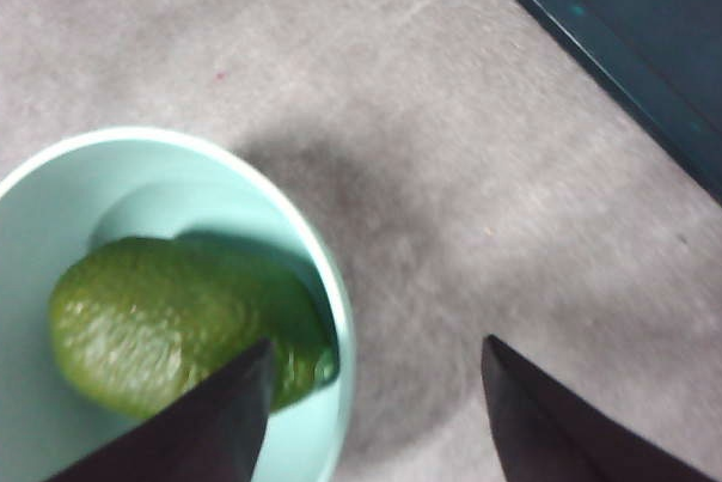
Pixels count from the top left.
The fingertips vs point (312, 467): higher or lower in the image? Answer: Higher.
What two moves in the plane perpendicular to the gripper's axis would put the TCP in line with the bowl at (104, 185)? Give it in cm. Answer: Left by 8.2 cm, up by 2.5 cm.
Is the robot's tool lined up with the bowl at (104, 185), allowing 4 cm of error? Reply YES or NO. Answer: NO.
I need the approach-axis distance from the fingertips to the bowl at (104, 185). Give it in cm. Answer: Roughly 5.1 cm.
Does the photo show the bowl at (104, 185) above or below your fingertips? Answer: Above.
